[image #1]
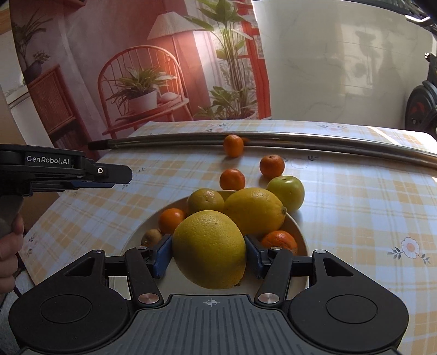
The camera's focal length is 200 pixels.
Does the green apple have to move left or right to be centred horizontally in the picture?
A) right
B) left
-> B
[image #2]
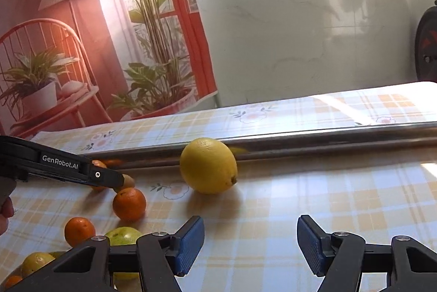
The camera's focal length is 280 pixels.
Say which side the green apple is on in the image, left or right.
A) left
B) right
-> A
